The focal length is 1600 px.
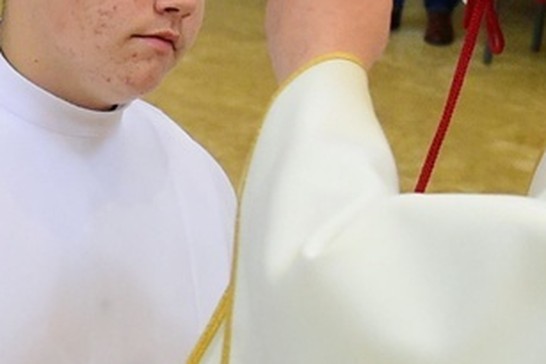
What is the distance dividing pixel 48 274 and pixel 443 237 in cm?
98

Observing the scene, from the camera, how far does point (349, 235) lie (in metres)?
1.12

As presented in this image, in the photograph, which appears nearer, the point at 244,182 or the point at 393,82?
the point at 244,182

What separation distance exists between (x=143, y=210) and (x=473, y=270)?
1091 mm

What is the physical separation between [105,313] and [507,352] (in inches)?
40.6

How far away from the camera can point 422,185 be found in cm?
155

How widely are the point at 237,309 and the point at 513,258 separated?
0.26 meters

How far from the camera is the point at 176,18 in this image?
206 cm

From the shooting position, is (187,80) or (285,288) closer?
(285,288)

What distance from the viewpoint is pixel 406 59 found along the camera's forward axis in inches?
250

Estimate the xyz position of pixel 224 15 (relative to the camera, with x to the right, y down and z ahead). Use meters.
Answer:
(-0.20, -0.69, 6.60)

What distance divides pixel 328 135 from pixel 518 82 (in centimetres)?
521

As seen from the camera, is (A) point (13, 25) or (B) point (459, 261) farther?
(A) point (13, 25)

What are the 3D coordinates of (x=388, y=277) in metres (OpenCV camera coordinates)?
(0.08, 0.07, 1.09)

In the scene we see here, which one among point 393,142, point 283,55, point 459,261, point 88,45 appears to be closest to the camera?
point 459,261

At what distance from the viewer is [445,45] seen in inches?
262

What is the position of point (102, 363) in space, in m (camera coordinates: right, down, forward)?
(-0.21, 0.23, 2.01)

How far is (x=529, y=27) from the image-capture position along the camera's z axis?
7269mm

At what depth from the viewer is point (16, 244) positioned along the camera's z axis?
6.51ft

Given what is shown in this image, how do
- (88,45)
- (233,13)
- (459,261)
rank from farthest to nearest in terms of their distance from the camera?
(233,13), (88,45), (459,261)

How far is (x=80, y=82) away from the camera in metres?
2.05

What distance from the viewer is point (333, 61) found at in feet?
4.16

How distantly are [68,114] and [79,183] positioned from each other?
0.09 meters
